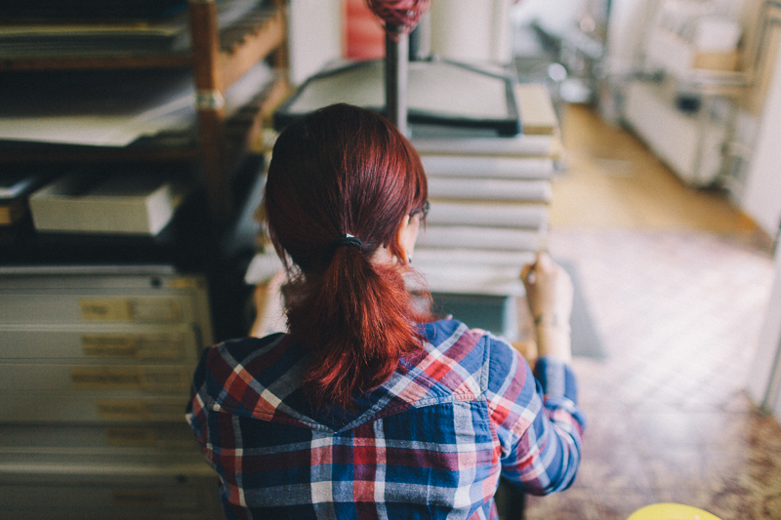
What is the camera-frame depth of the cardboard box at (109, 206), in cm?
102.9
